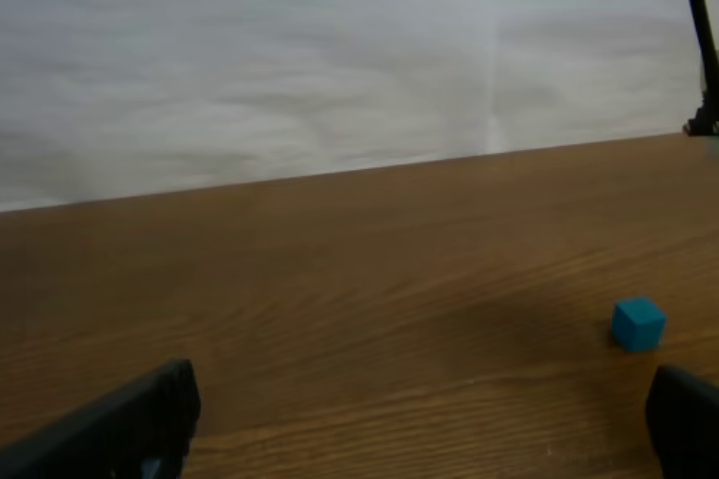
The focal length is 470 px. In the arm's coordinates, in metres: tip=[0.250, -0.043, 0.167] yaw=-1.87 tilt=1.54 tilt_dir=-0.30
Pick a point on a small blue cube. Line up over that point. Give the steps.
Small blue cube: at (640, 319)
Spot straight below the gripper: below the image
Error right in the image ≈ 0.143 m
Error up in the image ≈ 0.201 m
Image right, in the arm's axes = (cos(yaw), sin(yaw)) = (cos(-1.87), sin(-1.87)) = (-0.295, -0.956)
Image up, in the arm's axes = (-sin(yaw), cos(yaw)) = (0.956, -0.295)
Move = error right * image right + error up * image up = 0.143 * (-0.295, -0.956) + 0.201 * (0.956, -0.295) = (0.150, -0.196) m
Goal = tip + move = (0.250, -0.043) + (0.150, -0.196) = (0.400, -0.239) m
Length of the move = sqrt(0.150^2 + (-0.196)^2) = 0.247 m
Lined up before moving (within 0.02 m)? 0.247 >= 0.02, so no
